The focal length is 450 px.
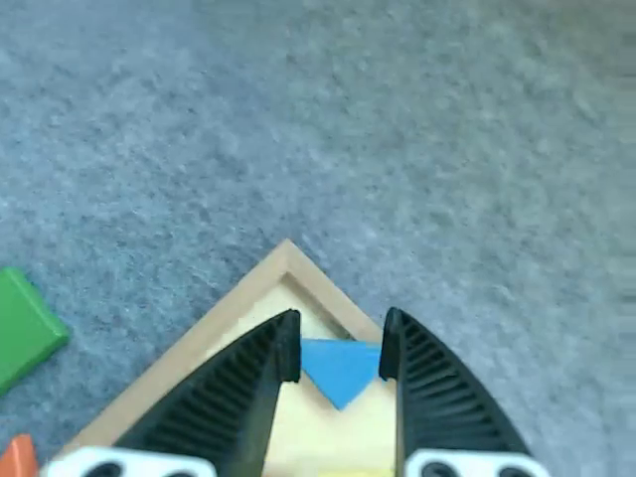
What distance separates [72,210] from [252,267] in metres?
0.076

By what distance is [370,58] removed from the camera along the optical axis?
0.221m

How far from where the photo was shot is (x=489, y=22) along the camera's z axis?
0.777 feet

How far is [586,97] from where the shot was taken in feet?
0.756

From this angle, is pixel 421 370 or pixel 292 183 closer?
pixel 421 370

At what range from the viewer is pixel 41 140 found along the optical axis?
18.9 centimetres

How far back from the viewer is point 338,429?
16.7cm

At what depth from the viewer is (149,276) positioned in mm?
178

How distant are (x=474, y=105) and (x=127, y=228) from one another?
0.169 metres

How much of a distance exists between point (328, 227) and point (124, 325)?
8.9cm

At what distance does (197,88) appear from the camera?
204 mm

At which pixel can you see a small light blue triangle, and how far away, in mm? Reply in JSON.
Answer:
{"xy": [340, 371], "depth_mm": 164}

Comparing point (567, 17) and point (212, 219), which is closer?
point (212, 219)

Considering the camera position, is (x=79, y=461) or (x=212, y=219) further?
(x=212, y=219)

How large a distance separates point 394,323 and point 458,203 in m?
0.102

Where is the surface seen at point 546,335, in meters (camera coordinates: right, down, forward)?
(0.091, 0.041, 0.191)

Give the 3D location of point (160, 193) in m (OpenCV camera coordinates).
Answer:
(-0.072, -0.019, 0.188)

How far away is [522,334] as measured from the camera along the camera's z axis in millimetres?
190
